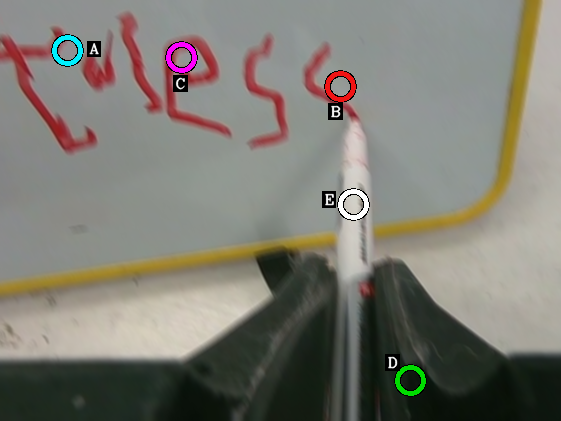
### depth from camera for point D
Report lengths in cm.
Approx. 7 cm

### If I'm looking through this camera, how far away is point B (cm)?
Approx. 18 cm

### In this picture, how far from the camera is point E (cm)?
Approx. 15 cm

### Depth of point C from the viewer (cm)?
Approx. 18 cm

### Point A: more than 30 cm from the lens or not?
No

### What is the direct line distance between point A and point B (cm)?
Approx. 9 cm

